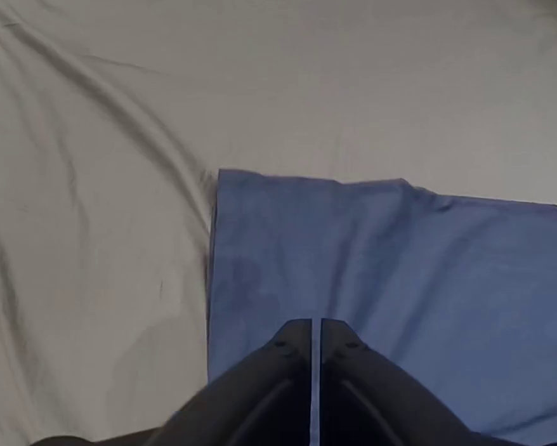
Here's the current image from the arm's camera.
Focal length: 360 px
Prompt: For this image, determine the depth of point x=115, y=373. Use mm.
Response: Around 228 millimetres

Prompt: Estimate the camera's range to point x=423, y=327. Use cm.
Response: Around 26.7 centimetres

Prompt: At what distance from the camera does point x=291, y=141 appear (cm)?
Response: Around 33.6 centimetres

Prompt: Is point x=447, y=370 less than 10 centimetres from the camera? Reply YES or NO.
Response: NO

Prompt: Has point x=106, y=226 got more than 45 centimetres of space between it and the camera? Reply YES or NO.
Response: NO

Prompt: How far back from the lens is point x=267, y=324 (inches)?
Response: Around 10.0 inches

